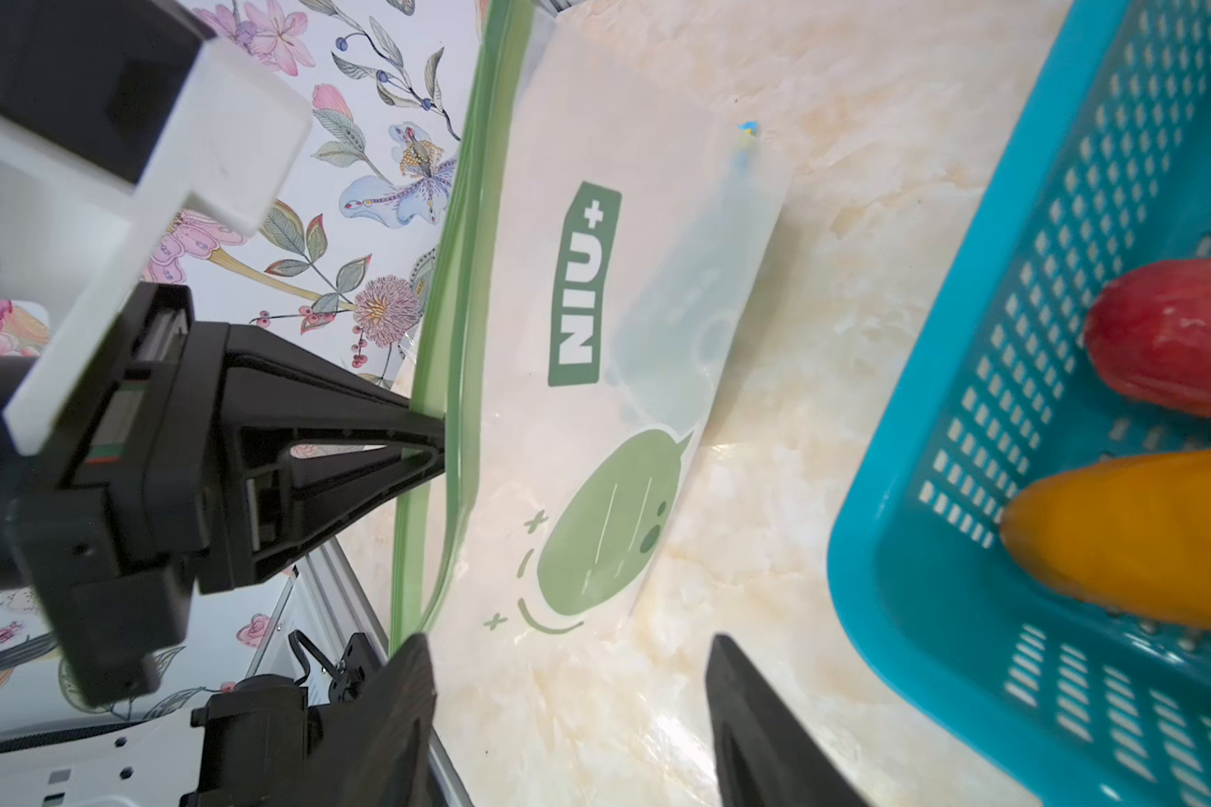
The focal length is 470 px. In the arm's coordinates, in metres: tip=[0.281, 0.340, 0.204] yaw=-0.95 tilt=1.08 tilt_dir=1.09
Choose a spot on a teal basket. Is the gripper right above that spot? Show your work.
Teal basket: at (1110, 705)
Spot straight below the gripper: (829, 654)
Offset right in the image ≈ 0.085 m
Offset up in the image ≈ -0.009 m
Image right, in the arm's axes = (cos(yaw), sin(yaw)) = (cos(-0.95), sin(-0.95)) = (0.582, -0.813)
Image up, in the arm's axes = (-sin(yaw), cos(yaw)) = (0.813, 0.582)
Move = offset right × image right + offset up × image up = 0.085 × (0.582, -0.813) + (-0.009) × (0.813, 0.582) = (0.042, -0.074) m
Target = tip + move = (0.281, 0.340) + (0.042, -0.074) = (0.323, 0.266) m
Length of the move = √(0.042² + (-0.074)²) = 0.085 m
Lined up (within 0.02 m)? 0.085 ≥ 0.02, so no
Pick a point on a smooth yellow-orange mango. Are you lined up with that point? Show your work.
Smooth yellow-orange mango: at (1096, 536)
Spot straight below the gripper: (829, 654)
Offset right in the image ≈ 0.098 m
Offset up in the image ≈ 0.033 m
Image right, in the arm's axes = (cos(yaw), sin(yaw)) = (cos(-0.95), sin(-0.95)) = (0.582, -0.813)
Image up, in the arm's axes = (-sin(yaw), cos(yaw)) = (0.813, 0.582)
Move = offset right × image right + offset up × image up = 0.098 × (0.582, -0.813) + 0.033 × (0.813, 0.582) = (0.084, -0.060) m
Target = tip + move = (0.281, 0.340) + (0.084, -0.060) = (0.365, 0.280) m
Length of the move = √(0.084² + (-0.060)²) = 0.103 m
Lined up (within 0.02 m)? 0.103 ≥ 0.02, so no
